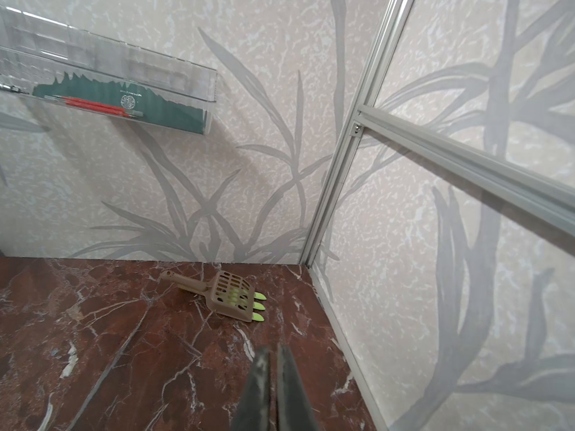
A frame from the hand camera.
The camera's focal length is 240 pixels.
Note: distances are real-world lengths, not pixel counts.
1. I'm wondering how far point column 500, row 53 is from point column 529, row 357.
32.8 centimeters
2. Distance, point column 493, row 284 to point column 259, row 207?
44.8 centimeters
3. I'd like to know the distance between point column 524, row 212 and point column 345, row 204.
32.7 centimeters
4. the depth at point column 500, row 53?
31.6 centimeters
5. From where this photo was taken, how far away is point column 345, row 204?
58.6 centimeters
6. Which of point column 259, row 207 or point column 529, row 357 is the shorter distance from the camera?
point column 529, row 357
